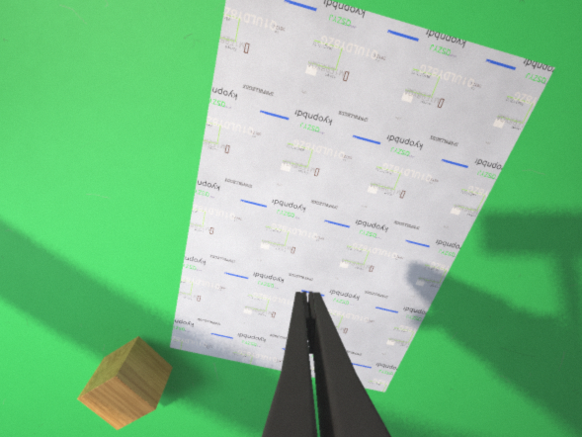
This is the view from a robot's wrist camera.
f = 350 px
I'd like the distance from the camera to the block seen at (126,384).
~27.3 cm.

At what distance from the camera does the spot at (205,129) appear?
~23.9 cm.

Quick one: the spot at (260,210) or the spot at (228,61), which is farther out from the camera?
The spot at (260,210).

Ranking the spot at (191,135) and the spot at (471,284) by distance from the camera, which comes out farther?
The spot at (471,284).

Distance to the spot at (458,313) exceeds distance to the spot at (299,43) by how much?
~8.2 cm.

